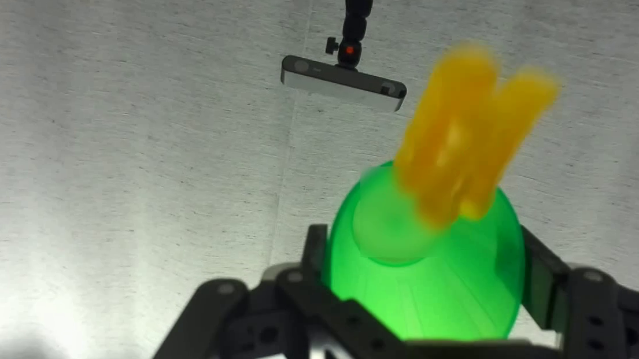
Q1. Judging from the image, how far is point (368,317) from point (494,17)? Use m.
A1. 0.953 meters

Q2. Judging from the image, how far is point (625,304) from point (7,18)? Use m.
A2. 1.422 meters

Q3. Judging from the image, how far is point (166,20) from point (189,269)? Use m.
A3. 0.677 meters

Q4. Give the depth of point (368,317) relative to the camera. Use m.
A4. 0.094 meters

Q5. How far does point (7,18) lie from the point of view of this shot? Use m.
A5. 1.130 meters

Q6. How far does the camera sit from point (189,269)? Use m.
A6. 1.246 meters

Q7. Of point (494,17) and point (625,304), which one is farther from the camera?
A7. Point (494,17)

Q8. What depth does the camera see point (166,20) at? Use m.
A8. 1.047 meters

